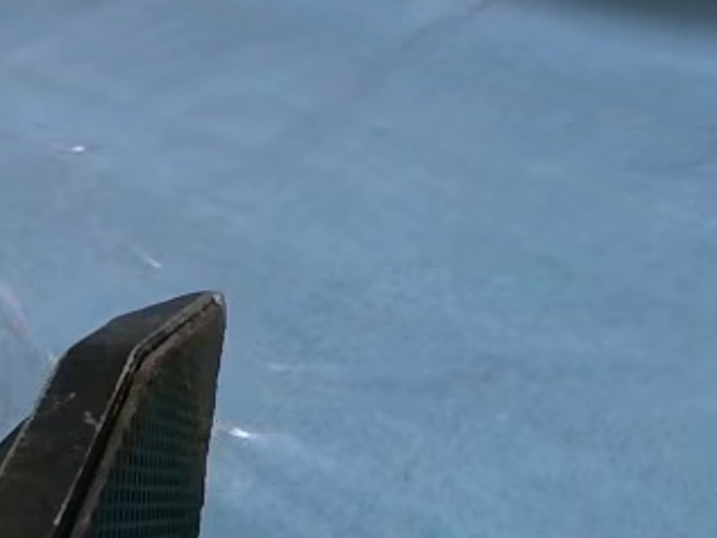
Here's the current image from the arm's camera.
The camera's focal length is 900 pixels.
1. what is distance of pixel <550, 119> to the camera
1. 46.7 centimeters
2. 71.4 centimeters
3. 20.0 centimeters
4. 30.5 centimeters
4
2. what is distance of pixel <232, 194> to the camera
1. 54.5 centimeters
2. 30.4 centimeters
2
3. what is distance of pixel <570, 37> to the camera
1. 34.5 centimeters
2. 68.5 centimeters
1
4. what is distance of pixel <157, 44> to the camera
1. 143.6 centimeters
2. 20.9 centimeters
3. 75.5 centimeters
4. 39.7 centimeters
4
